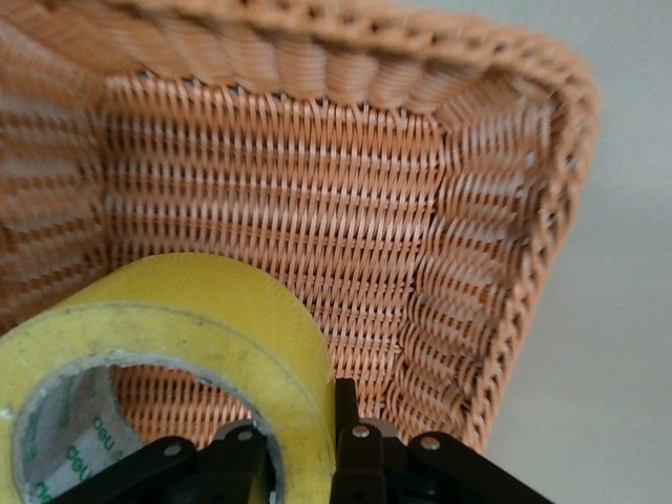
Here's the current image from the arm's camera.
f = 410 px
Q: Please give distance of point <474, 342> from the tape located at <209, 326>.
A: about 5.4 in
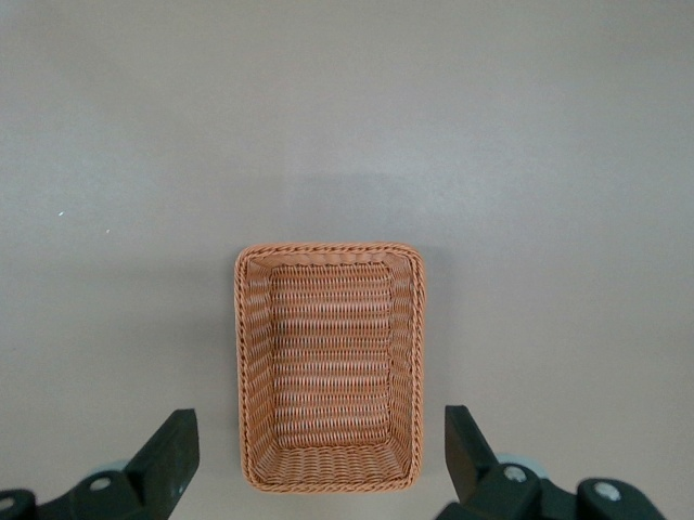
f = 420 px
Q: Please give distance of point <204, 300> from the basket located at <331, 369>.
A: about 8.1 in
